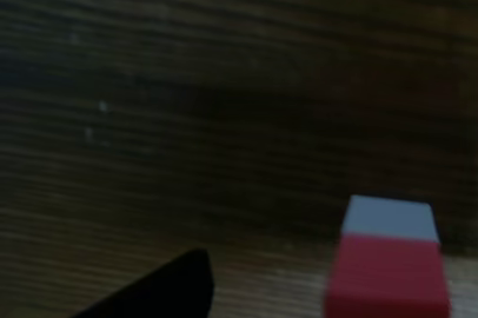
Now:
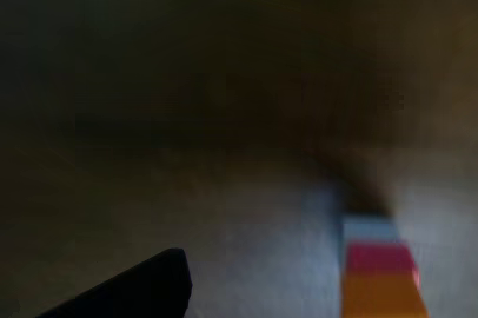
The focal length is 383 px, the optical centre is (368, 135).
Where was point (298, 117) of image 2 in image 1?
[277, 52]
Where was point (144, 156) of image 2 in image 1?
[78, 116]
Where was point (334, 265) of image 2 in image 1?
hidden
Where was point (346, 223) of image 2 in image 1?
[354, 207]
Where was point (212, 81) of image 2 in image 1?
[155, 6]
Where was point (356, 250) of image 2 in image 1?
[353, 252]
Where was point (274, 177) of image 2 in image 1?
[250, 141]
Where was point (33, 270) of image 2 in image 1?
out of view
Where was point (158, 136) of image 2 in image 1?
[92, 88]
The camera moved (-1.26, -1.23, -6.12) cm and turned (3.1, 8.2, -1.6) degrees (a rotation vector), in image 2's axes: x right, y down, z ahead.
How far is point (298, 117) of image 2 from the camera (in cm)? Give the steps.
Match in image 1: (277, 52)
Lens distortion: small
Corrected for the turn = (277, 52) rotated by (-3.1, -8.2, 1.6) degrees = (220, 67)
Disparity in x = 220 - 298 = -78 px
Pixels from centre = 220 - 368 = -148 px
Depth = (focal length · move right - pixels from centre · move ahead) / disparity = (383 · (-1.26) - (-148) · (-6.12)) / (-78) = (-482.58 - 905.76) / (-78) = -1388.34 / (-78) = 17.8 cm
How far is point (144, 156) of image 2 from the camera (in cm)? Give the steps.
Match in image 1: (78, 116)
Lens distortion: small
Corrected for the turn = (78, 116) rotated by (-3.1, -8.2, 1.6) degrees = (-18, 126)
Disparity in x = -18 - 144 = -162 px
Pixels from centre = -18 - 368 = -386 px
Depth = (focal length · move right - pixels from centre · move ahead) / disparity = (383 · (-1.26) - (-386) · (-6.12)) / (-162) = (-482.58 - 2362.32) / (-162) = -2844.9 / (-162) = 17.6 cm
